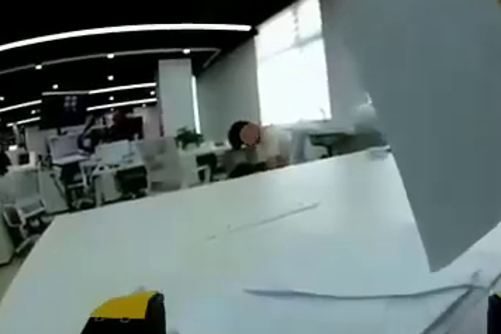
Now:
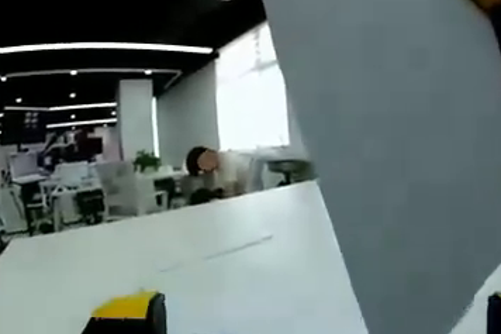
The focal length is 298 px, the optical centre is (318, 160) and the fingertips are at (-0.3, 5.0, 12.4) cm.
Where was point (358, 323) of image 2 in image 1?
[403, 278]
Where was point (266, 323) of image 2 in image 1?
[313, 280]
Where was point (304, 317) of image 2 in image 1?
[350, 274]
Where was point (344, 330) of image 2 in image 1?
[389, 285]
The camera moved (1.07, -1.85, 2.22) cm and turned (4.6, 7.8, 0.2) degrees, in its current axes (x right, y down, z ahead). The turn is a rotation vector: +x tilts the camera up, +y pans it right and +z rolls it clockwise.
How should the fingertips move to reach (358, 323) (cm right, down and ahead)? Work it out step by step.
Same point in image 1: (403, 278)
Lens distortion: too large to triangulate
Depth by eye ≈ 31.7 cm
Right of the camera ≈ 4.7 cm
Down from the camera ≈ 19.5 cm
Offset = (right, down, depth) - fingertips = (4.7, 19.5, 31.7) - (-0.3, 5.0, 12.4) = (5.0, 14.5, 19.3) cm
Between the fingers? no
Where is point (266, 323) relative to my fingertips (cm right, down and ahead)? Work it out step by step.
Same point in image 1: (313, 280)
Lens distortion: too large to triangulate
Depth by eye ≈ 33.0 cm
Right of the camera ≈ -6.6 cm
Down from the camera ≈ 20.4 cm
Offset = (right, down, depth) - fingertips = (-6.6, 20.4, 33.0) - (-0.3, 5.0, 12.4) = (-6.3, 15.4, 20.6) cm
Between the fingers? no
